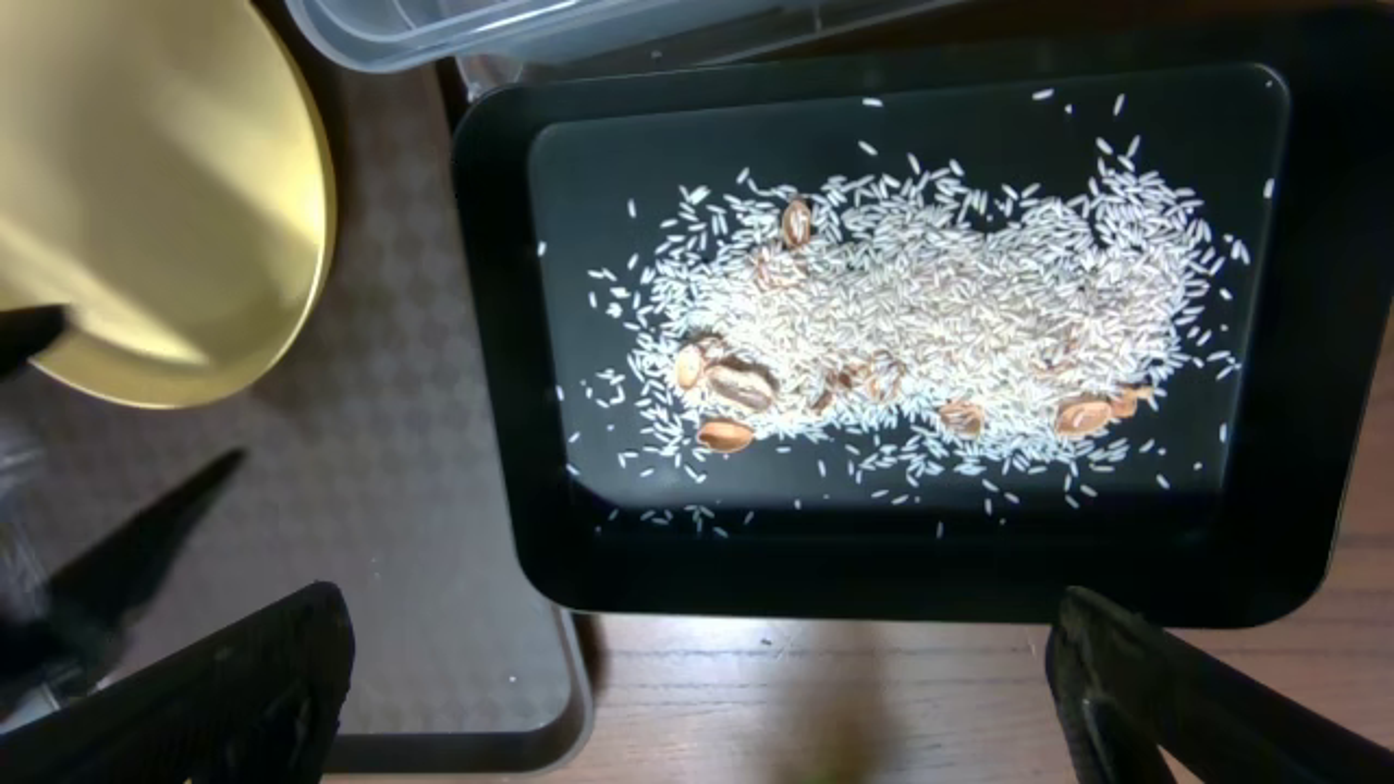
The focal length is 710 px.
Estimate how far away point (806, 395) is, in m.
0.27
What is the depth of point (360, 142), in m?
0.26
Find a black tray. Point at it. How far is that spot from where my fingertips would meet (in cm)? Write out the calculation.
Where the fingertips would meet: pixel (689, 648), depth ≈ 9.5 cm
Black tray: pixel (1207, 554), depth ≈ 25.6 cm
Forward = object depth - fingertip depth = 25.6 - 9.5 = 16.1 cm
Right of the fingertips ≈ 19.0 cm
Down from the fingertips ≈ 2.6 cm
Straight-line distance = sqrt(forward^2 + right^2 + down^2) = sqrt(16.1^2 + 19.0^2 + 2.6^2) = 25.0 cm
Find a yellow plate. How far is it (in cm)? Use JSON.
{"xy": [166, 175], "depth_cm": 27.8}
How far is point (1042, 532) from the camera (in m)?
0.27
